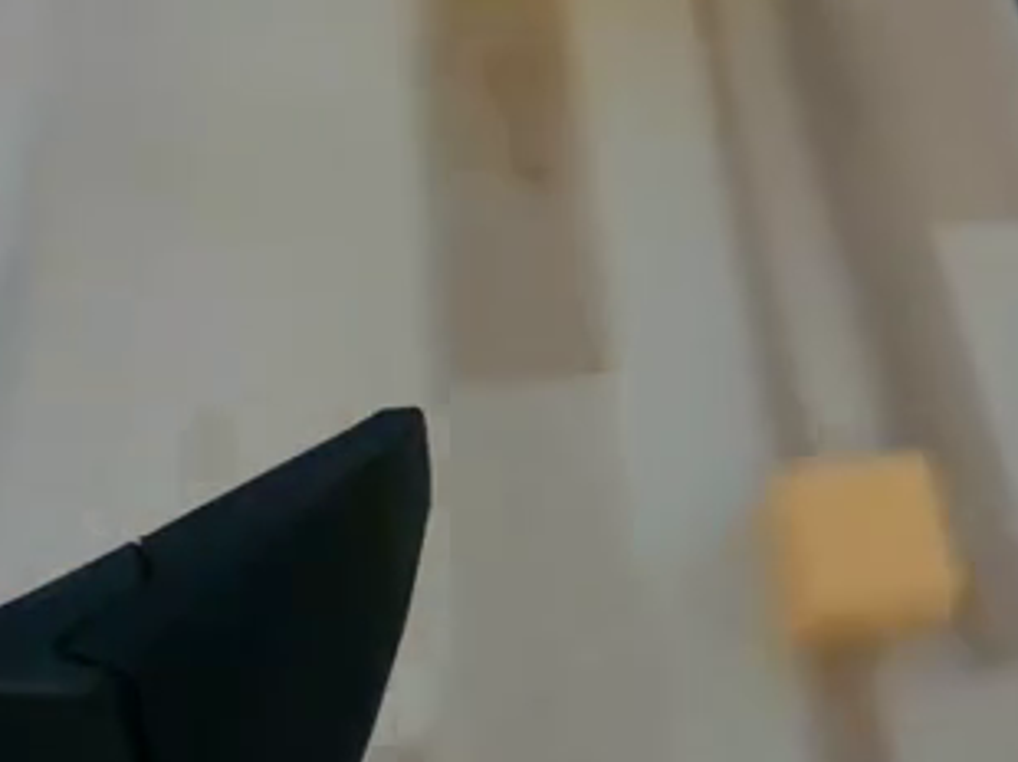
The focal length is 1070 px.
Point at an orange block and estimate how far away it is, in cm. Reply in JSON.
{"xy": [868, 566], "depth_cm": 19.8}
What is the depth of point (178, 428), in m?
0.223
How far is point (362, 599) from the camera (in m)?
0.089
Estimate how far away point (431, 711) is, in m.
0.201
